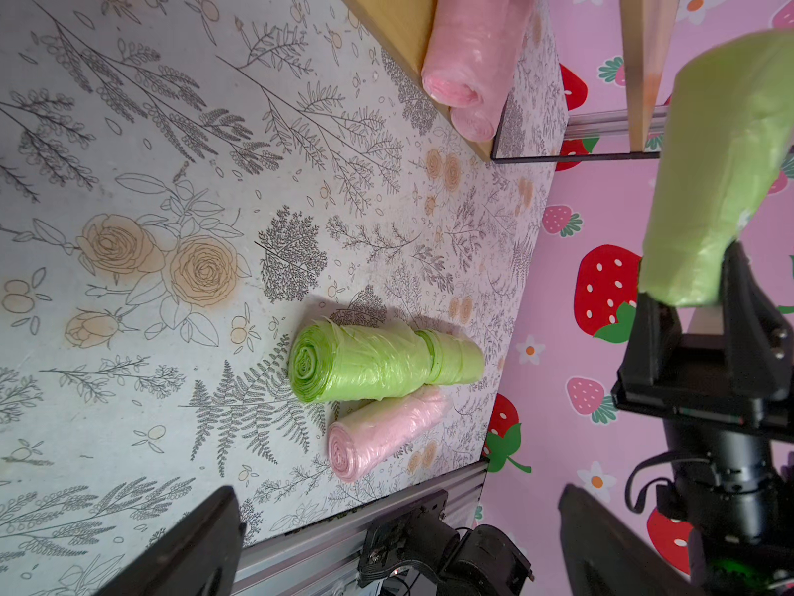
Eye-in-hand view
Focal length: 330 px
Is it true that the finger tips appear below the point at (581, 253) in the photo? Yes
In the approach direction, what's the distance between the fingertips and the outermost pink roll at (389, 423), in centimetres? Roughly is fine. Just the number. 17
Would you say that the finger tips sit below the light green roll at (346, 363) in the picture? Yes
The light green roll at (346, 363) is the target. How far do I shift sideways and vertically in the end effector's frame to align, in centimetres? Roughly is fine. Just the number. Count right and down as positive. (-4, 5)
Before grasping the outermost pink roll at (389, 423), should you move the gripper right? No
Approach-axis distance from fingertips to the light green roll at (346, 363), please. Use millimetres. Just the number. 136
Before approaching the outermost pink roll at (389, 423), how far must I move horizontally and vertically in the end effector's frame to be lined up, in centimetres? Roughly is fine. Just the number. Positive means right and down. (-2, 14)
